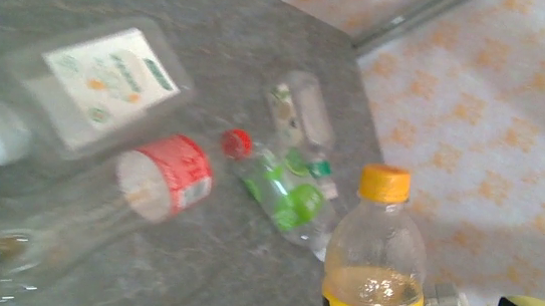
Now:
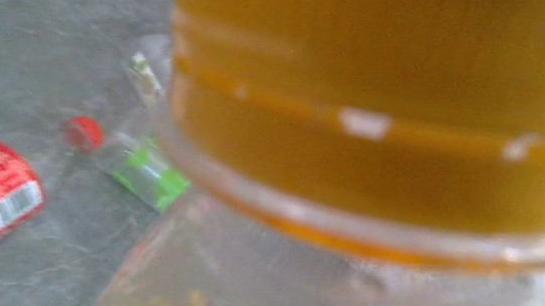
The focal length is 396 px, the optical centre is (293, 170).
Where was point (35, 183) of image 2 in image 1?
[210, 178]
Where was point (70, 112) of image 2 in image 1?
[223, 123]
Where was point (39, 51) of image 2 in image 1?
[210, 68]
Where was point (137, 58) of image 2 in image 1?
[281, 88]
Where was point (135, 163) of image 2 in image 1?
[272, 177]
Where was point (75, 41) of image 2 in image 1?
[235, 64]
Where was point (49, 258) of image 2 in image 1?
[192, 240]
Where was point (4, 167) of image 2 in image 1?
[194, 161]
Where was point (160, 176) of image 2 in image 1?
[286, 192]
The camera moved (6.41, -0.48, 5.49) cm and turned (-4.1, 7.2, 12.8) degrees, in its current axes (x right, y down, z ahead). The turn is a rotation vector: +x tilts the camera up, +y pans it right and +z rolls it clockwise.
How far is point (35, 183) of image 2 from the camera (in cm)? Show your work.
Same point in image 1: (210, 178)
Lens distortion: small
Corrected for the turn = (210, 178) rotated by (4.1, -7.2, -12.8) degrees = (158, 174)
Parallax in x = 158 − 35 = 123 px
Pixels from centre = 158 − 293 = -135 px
Depth = (focal length × move right − pixels from centre × move ahead) ÷ parallax = (396 × 6.41 − (-135) × 5.49) ÷ 123 = (2538.36 − (-741.15)) ÷ 123 = 3279.51 ÷ 123 = 26.7 cm
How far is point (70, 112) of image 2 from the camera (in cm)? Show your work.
Same point in image 1: (223, 123)
Lens distortion: small
Corrected for the turn = (223, 123) rotated by (4.1, -7.2, -12.8) degrees = (157, 115)
Parallax in x = 157 − 70 = 87 px
Pixels from centre = 157 − 293 = -136 px
Depth = (focal length × move right − pixels from centre × move ahead) ÷ parallax = (396 × 6.41 − (-136) × 5.49) ÷ 87 = (2538.36 − (-746.64)) ÷ 87 = 3285 ÷ 87 = 37.8 cm
